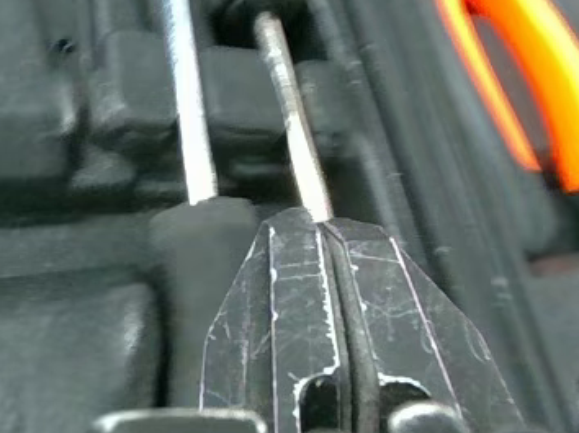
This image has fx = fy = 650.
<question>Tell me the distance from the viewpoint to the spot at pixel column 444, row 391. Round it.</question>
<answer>6 centimetres</answer>
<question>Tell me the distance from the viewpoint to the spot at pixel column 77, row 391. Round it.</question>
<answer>9 centimetres</answer>
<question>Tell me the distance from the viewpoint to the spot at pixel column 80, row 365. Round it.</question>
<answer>9 centimetres</answer>
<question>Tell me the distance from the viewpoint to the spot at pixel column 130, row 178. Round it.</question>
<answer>12 centimetres</answer>
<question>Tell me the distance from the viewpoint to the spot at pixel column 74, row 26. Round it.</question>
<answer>12 centimetres</answer>
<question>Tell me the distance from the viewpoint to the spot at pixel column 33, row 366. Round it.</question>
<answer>9 centimetres</answer>
